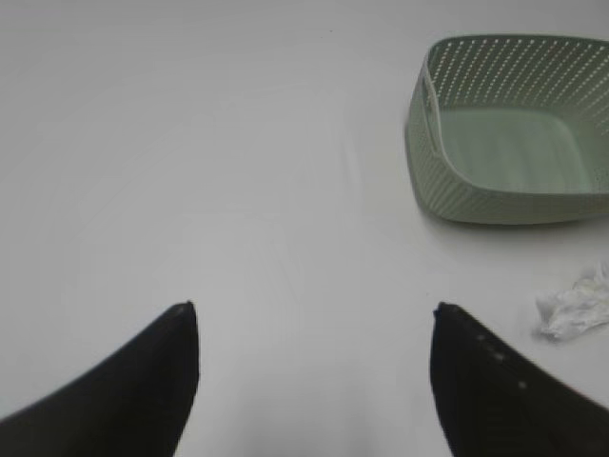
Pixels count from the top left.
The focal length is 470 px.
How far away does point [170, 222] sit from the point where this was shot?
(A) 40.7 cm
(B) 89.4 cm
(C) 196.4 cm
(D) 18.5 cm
A
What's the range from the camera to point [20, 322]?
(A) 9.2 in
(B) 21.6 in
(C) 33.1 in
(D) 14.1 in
D
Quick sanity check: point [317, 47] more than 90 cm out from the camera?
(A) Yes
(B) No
B
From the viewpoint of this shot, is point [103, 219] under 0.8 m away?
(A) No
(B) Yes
B
